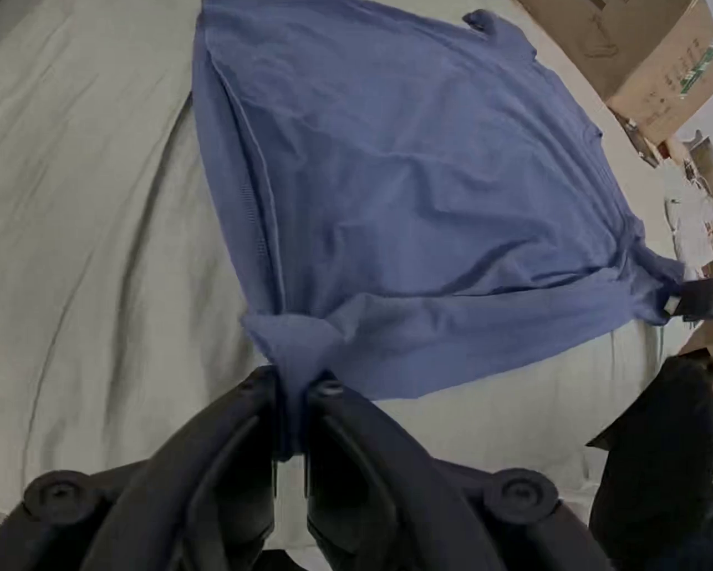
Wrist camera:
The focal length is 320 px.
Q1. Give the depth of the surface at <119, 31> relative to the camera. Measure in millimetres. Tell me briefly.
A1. From the viewpoint of this photo, the surface at <119, 31> is 200mm away.

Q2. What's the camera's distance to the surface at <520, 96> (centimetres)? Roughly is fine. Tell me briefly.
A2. Along the camera's viewing axis, the surface at <520, 96> is 35cm out.

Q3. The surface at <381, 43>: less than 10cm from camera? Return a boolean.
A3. false

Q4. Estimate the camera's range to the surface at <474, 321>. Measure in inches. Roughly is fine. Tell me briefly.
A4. The surface at <474, 321> is at a depth of 9in.

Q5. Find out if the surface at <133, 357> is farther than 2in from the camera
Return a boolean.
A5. true

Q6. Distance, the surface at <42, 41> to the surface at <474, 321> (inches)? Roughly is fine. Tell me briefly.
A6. The 3D distance between the surface at <42, 41> and the surface at <474, 321> comes to 22in.

